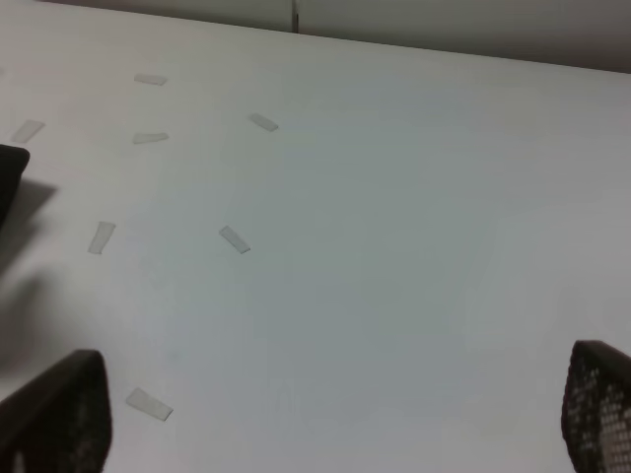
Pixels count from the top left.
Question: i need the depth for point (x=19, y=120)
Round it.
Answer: 0.55 meters.

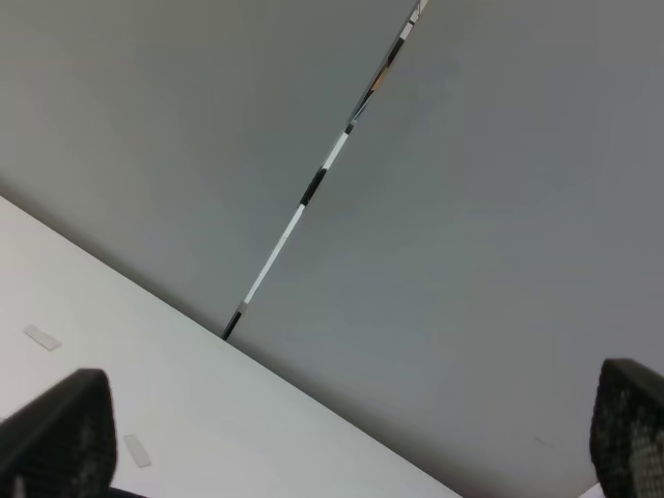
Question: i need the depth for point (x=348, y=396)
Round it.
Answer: 0.67 meters.

